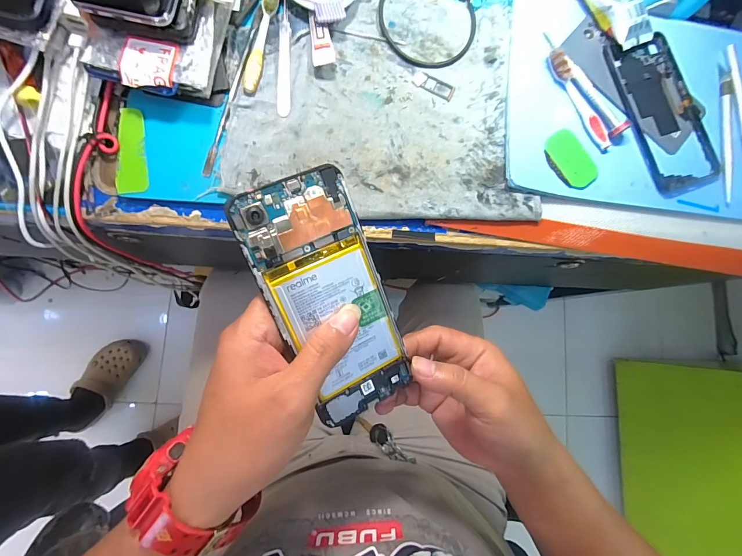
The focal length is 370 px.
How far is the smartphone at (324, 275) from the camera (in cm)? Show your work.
Edge pixels: (258, 187), (349, 433)
Actual size across the line of sight ≈ 16.2 cm
Apparent size = √((349 − 258)² + (433 − 187)²) = 262 px
Depth = focal length × actual size / apparent size = 370 × 16.2 / 262 = 22.9 cm
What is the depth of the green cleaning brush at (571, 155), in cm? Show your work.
Edge pixels: (550, 135), (588, 186)
Actual size across the line of sight ≈ 6.0 cm
Apparent size = √((588 − 550)² + (186 − 135)²) = 64 px
Depth = focal length × actual size / apparent size = 370 × 6.0 / 64 = 34.7 cm
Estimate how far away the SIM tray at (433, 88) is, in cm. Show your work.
Edge pixels: (413, 76), (453, 95)
Actual size across the line of sight ≈ 4.2 cm
Apparent size = √((453 − 413)² + (95 − 76)²) = 44 px
Depth = focal length × actual size / apparent size = 370 × 4.2 / 44 = 35.3 cm
